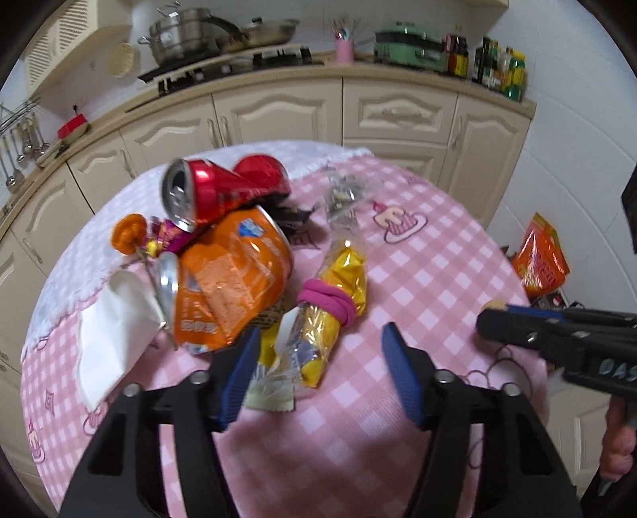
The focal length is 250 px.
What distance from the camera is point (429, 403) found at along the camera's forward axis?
0.07 m

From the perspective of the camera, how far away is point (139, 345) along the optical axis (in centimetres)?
11.7

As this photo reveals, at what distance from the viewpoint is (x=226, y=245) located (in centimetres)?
14.6

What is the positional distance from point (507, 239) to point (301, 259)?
1199 mm

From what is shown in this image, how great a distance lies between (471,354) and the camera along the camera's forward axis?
0.13 m

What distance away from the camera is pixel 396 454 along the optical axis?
97mm

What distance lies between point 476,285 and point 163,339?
0.776ft

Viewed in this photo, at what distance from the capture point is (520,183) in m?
0.78

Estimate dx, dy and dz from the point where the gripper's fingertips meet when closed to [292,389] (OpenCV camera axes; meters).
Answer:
(-0.015, 0.032, -0.008)

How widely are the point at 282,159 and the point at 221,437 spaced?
0.970 feet

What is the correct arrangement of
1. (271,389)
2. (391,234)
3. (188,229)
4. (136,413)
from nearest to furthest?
(136,413) < (271,389) < (188,229) < (391,234)

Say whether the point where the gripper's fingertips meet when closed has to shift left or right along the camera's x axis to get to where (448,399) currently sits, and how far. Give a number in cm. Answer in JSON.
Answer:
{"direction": "right", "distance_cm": 4.1}

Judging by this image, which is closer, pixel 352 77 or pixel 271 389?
pixel 271 389

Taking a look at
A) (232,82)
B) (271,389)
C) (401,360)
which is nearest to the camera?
(401,360)

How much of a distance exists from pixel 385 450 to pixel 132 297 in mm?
172

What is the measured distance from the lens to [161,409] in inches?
2.36

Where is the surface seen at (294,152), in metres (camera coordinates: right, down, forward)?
(-0.034, -0.150, 0.298)

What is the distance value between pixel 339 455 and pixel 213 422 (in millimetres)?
77

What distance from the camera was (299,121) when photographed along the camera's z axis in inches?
26.84

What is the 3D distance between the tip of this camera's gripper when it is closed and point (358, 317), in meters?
0.03

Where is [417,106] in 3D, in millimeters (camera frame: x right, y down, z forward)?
(320, -530, 638)

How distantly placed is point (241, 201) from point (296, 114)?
0.67 meters

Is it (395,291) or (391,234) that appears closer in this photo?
(395,291)

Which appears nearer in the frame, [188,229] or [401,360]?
[401,360]

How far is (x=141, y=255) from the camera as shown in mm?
185

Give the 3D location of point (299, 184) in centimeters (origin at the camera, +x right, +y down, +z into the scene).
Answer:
(-2.2, -8.7, 24.9)

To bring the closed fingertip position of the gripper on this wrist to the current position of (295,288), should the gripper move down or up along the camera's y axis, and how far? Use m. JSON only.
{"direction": "up", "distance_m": 0.020}
